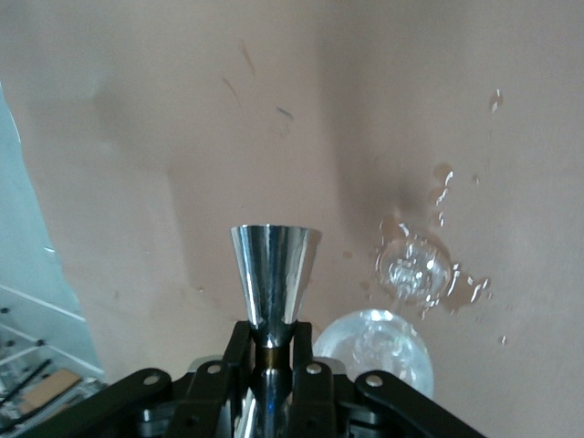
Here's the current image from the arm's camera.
I'd like the distance from the camera to the surface at column 420, row 266.
Answer:
326mm.
please estimate depth for the surface at column 96, row 330
Answer:
693mm.
What depth does the camera see the surface at column 564, row 314 at?
Answer:
283mm.
Which one is less deep in the scene, the surface at column 271, row 401 or the surface at column 161, row 266?
Answer:
The surface at column 271, row 401.
The surface at column 534, row 104 is how far from the camera?
Answer:
243mm.
Give the depth of the surface at column 133, row 233 relative to the camera.
Answer:
516mm.
What's the length of the vector from the surface at column 133, row 233 to the surface at column 420, row 266?
Answer:
400mm.
How much distance lies between the surface at column 564, row 314 and the surface at column 161, row 266, point to point?
Answer:
473mm.
